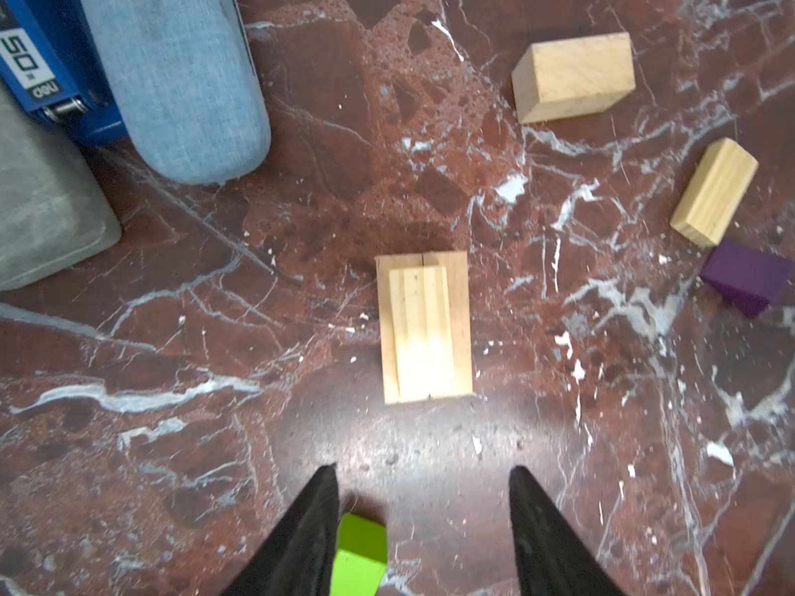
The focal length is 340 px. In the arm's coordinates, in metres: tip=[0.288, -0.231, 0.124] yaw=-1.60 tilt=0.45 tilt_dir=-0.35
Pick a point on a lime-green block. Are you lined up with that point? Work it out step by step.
Lime-green block: pixel (361, 537)
Spot straight below the gripper: (401, 399)
Offset right in the picture ≈ -0.020 m
Offset up in the picture ≈ -0.087 m
Picture right, in the arm's axes = (cos(yaw), sin(yaw)) = (cos(-1.60), sin(-1.60)) = (-0.029, -1.000)
Picture up, in the arm's axes = (-sin(yaw), cos(yaw)) = (1.000, -0.029)
Move = offset right × picture right + offset up × picture up = -0.020 × (-0.029, -1.000) + (-0.087) × (1.000, -0.029) = (-0.086, 0.023) m
Goal = tip + move = (0.288, -0.231) + (-0.086, 0.023) = (0.202, -0.208) m
Length of the move = √((-0.086)² + 0.023²) = 0.089 m
Lined up (within 0.02 m)? 0.089 ≥ 0.02, so no
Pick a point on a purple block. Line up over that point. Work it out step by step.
Purple block: pixel (749, 274)
Spot straight below the gripper: (401, 399)
Offset right in the picture ≈ 0.235 m
Offset up in the picture ≈ 0.061 m
Picture right, in the arm's axes = (cos(yaw), sin(yaw)) = (cos(-1.60), sin(-1.60)) = (-0.029, -1.000)
Picture up, in the arm's axes = (-sin(yaw), cos(yaw)) = (1.000, -0.029)
Move = offset right × picture right + offset up × picture up = 0.235 × (-0.029, -1.000) + 0.061 × (1.000, -0.029) = (0.054, -0.237) m
Goal = tip + move = (0.288, -0.231) + (0.054, -0.237) = (0.342, -0.468) m
Length of the move = √(0.054² + (-0.237)²) = 0.243 m
Lined up to begin with (within 0.02 m)? 0.243 ≥ 0.02, so no
